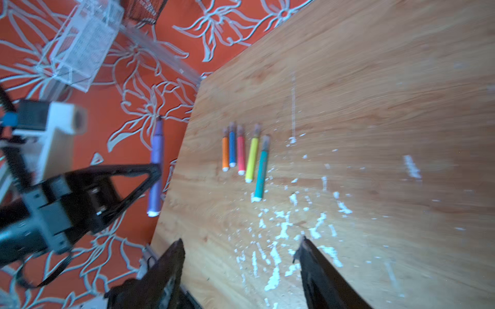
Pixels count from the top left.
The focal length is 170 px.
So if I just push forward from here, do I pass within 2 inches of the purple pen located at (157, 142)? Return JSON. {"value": false}
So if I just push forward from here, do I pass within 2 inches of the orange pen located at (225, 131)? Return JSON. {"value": false}
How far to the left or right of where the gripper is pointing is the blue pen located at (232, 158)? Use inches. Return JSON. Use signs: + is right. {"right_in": -0.7}
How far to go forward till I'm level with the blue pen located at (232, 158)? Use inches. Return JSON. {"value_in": 13.1}
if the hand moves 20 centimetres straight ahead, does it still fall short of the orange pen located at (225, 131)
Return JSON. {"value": true}
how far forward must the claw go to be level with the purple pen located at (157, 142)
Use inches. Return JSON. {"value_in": 5.6}
